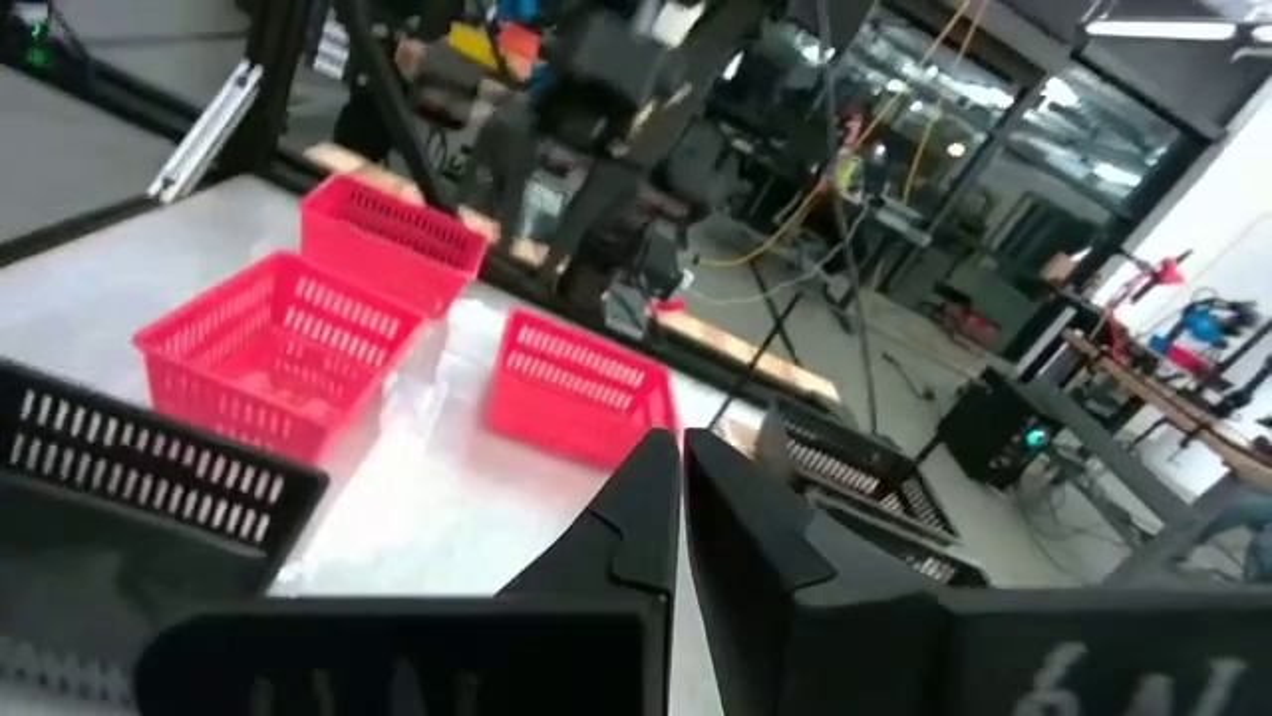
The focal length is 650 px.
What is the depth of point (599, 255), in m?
0.684
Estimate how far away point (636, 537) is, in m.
0.069
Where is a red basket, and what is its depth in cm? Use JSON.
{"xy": [271, 357], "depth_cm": 44.2}
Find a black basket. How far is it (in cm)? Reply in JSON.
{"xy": [867, 460], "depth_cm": 56.7}
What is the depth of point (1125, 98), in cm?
395.7
